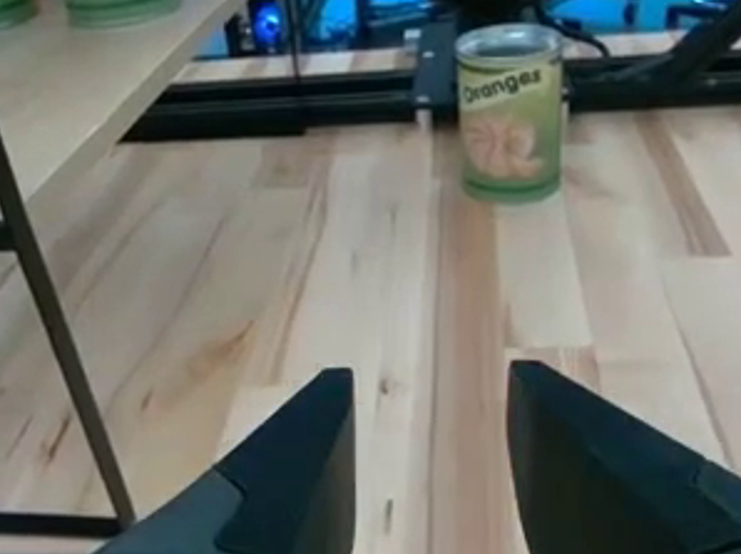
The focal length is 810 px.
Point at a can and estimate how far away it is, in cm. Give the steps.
Position in the image: (508, 53)
Opposite edges: (507, 26), (513, 202)
Span in pixels = sqrt((513 - 507)^2 + (202 - 26)^2) = 176 px
Physical span ≈ 11.1 cm
Depth = focal length * physical span / span in pixels = 810 * 11.1 / 176 = 51.1 cm
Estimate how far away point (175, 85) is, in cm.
72.8
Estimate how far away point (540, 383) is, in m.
0.097
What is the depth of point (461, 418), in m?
0.366
